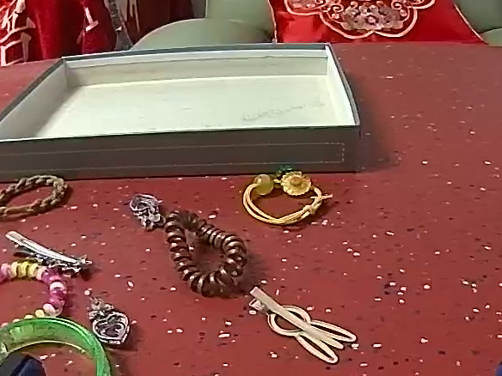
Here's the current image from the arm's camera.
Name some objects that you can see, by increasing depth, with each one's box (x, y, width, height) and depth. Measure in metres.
brown braided bracelet: [163, 210, 86, 87], 0.292 m
silver hair clip: [6, 231, 86, 44], 0.300 m
silver hair clip: [128, 194, 37, 36], 0.334 m
gold bracelet: [242, 170, 90, 57], 0.350 m

